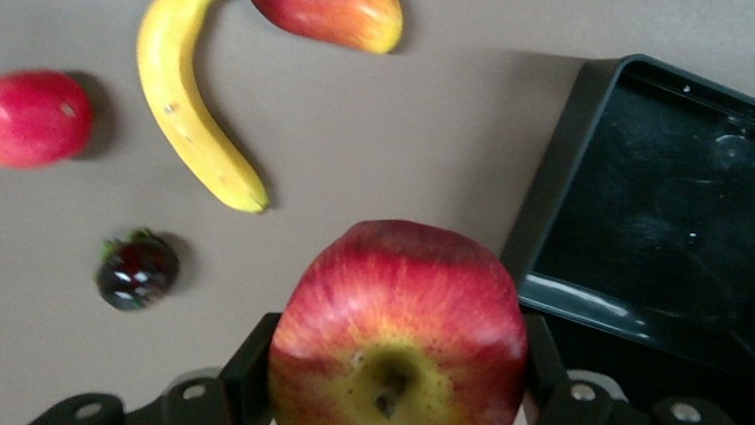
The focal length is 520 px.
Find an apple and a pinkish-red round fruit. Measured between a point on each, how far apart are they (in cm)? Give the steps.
Apple: at (399, 346), depth ≈ 11.6 cm
Pinkish-red round fruit: at (39, 116), depth ≈ 37.2 cm
Gap in the image plane ≈ 28.5 cm
Depth gap = 37.2 - 11.6 = 25.6 cm
Distance = √(gap in the image plane² + depth gap²) = √(28.5² + 25.6²) = 38.3 cm
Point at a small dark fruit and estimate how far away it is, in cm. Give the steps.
Pixel: (135, 269)
Opposite edges: (121, 241), (151, 302)
Size in the image = √((151 - 121)² + (302 - 241)²) = 68 px
Physical size ≈ 5.7 cm
Depth = focal length × physical size / size in the image = 520 × 5.7 / 68 = 43.6 cm
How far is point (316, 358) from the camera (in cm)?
11.7
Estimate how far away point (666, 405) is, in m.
0.108
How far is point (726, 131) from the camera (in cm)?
43.2
